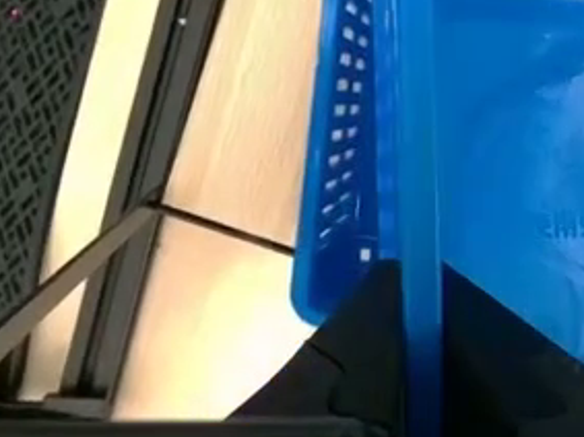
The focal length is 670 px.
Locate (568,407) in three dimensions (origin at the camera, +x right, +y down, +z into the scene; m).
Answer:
(0.025, 0.017, 0.060)

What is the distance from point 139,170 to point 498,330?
20.9 centimetres

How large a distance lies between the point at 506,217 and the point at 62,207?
0.188 metres

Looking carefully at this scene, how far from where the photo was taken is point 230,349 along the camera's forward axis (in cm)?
28.6

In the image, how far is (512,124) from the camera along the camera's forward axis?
18.7 cm

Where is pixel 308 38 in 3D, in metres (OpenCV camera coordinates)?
(0.006, -0.063, 0.229)

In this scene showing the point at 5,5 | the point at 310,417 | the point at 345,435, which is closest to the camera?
the point at 345,435

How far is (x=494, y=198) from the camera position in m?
0.187

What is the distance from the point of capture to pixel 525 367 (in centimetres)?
6.8

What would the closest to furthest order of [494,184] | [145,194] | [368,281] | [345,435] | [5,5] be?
1. [345,435]
2. [368,281]
3. [494,184]
4. [145,194]
5. [5,5]

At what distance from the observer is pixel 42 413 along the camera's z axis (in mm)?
289

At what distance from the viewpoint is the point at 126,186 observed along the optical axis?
26.8 cm

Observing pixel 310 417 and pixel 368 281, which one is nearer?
pixel 310 417

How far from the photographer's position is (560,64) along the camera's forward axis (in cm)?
18.9

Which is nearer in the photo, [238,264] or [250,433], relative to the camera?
[250,433]

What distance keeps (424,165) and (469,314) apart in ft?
0.064

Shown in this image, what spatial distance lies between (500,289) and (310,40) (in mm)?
106

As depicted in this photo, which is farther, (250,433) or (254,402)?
(254,402)

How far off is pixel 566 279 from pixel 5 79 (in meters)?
0.501

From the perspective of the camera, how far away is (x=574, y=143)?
190 millimetres

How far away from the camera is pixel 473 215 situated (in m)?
0.186

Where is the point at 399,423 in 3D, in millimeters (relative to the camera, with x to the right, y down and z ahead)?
(10, 19, 63)

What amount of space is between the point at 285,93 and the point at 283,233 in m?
0.050
